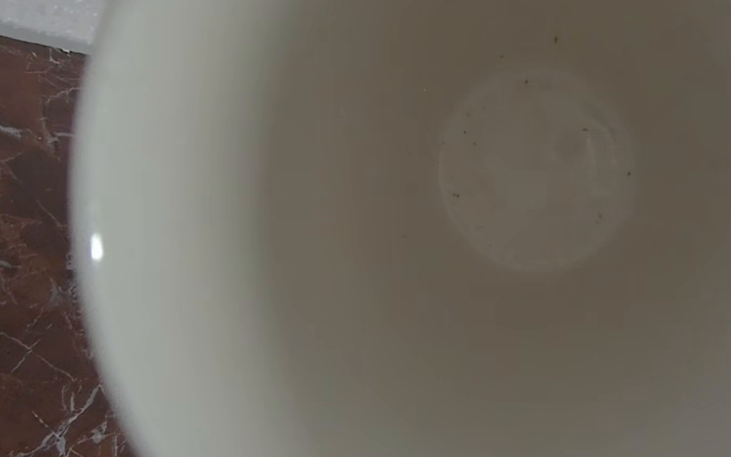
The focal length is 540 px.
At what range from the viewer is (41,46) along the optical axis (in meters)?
0.59

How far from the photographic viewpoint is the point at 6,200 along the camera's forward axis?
1.464ft

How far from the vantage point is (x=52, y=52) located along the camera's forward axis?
23.37 inches

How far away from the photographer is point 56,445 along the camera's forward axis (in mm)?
368

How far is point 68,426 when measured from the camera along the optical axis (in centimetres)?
38.0

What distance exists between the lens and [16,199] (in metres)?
0.45

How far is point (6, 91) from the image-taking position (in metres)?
0.51

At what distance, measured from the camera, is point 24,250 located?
432 mm
